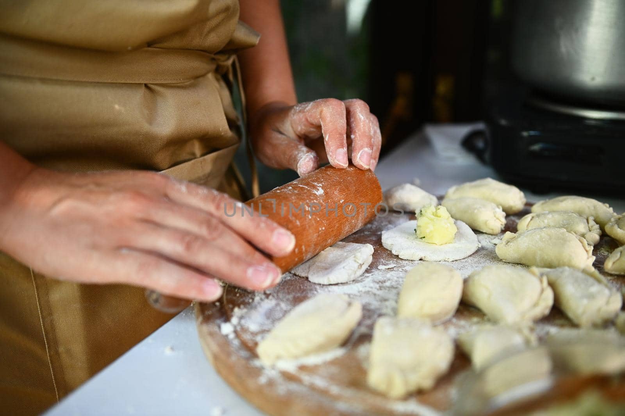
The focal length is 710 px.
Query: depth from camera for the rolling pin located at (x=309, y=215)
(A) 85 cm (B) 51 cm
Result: B
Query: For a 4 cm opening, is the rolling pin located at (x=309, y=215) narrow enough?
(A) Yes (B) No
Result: B
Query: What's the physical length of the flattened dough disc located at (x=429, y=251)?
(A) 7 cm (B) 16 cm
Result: A
